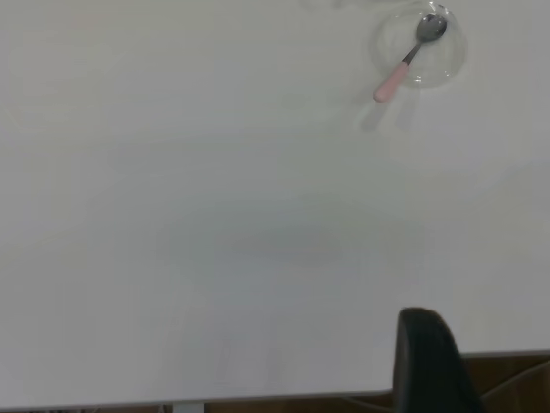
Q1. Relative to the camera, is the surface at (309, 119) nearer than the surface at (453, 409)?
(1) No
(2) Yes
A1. (1)

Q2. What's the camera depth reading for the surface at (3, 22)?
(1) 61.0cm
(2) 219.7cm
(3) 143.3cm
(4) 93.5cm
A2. (1)

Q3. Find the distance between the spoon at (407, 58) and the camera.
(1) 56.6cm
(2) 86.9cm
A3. (1)

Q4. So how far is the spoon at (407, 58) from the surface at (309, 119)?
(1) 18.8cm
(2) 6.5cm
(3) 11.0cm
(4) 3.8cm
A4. (3)

